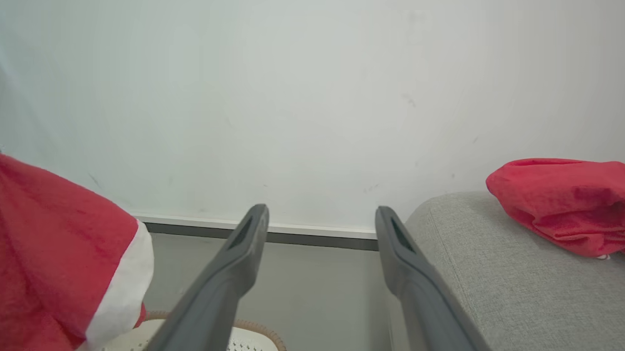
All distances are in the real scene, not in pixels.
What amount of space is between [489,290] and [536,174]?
14.5 cm

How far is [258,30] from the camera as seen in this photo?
1.951 ft

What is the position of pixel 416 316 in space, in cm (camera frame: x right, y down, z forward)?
(2.6, 3.6, 6.4)

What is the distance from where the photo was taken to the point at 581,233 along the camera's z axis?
0.802 ft

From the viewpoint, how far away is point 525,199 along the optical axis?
283 mm

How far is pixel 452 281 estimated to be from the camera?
0.934ft

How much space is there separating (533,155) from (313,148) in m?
0.526

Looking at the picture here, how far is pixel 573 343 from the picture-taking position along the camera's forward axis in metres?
0.183

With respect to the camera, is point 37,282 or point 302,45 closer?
point 37,282

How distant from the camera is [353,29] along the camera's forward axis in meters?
0.564

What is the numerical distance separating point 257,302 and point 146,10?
71.2 centimetres

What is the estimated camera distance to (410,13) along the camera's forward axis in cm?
53.4

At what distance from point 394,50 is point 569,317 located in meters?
0.529

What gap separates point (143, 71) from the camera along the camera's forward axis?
669mm

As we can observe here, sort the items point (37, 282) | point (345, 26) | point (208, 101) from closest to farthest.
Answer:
1. point (37, 282)
2. point (345, 26)
3. point (208, 101)

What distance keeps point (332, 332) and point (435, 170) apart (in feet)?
1.493

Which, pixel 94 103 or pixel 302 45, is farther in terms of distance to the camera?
pixel 94 103

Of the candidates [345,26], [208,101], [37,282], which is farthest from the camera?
[208,101]

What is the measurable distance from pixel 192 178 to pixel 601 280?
83.8cm

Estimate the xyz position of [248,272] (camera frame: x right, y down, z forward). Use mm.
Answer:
(-21, 31, 84)

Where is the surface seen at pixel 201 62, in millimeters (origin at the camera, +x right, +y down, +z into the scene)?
(-256, -259, 640)

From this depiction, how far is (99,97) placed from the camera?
71.6 cm
